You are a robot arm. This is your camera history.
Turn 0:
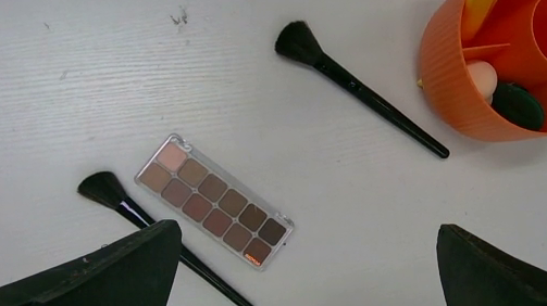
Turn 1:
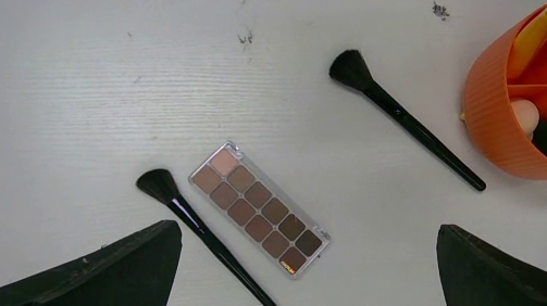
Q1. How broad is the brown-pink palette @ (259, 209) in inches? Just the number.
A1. 2.0

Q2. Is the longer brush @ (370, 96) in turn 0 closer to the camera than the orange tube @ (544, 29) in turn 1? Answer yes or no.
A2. no

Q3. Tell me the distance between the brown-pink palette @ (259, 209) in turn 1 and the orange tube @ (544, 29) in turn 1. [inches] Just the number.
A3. 10.6

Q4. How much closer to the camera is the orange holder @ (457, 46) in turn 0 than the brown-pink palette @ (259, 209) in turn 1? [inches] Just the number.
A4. 2.7

